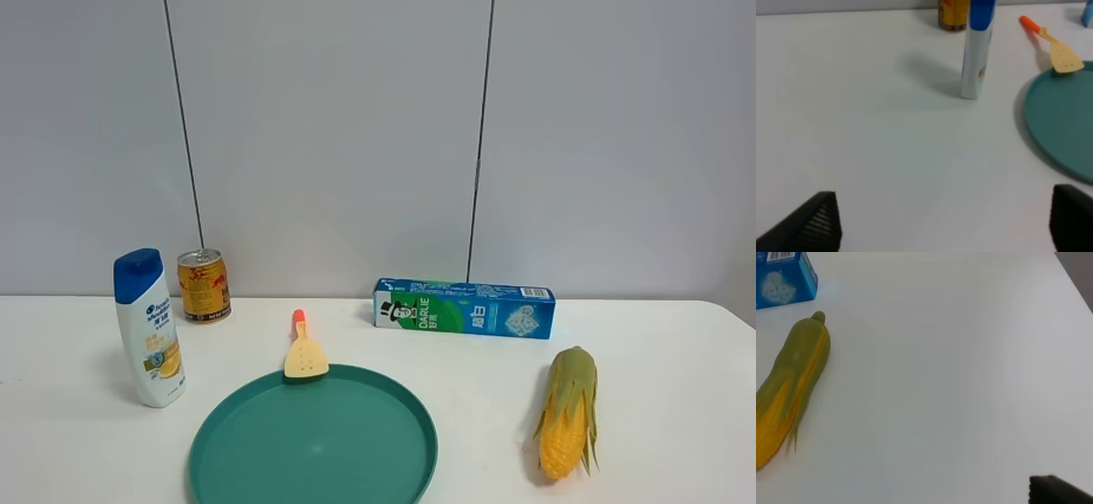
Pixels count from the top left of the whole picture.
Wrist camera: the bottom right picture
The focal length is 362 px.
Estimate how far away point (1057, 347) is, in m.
0.494
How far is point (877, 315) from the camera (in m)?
0.569
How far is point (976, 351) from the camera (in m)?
0.501
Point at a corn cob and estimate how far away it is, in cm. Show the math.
Position in the image: (788, 392)
Edges: (762, 384), (808, 401)
Size in the image = √((808 − 762)² + (401 − 384)²) = 49 px
Actual size ≈ 5.7 cm
Depth = focal length × actual size ÷ size in the image = 362 × 5.7 ÷ 49 = 42.1 cm
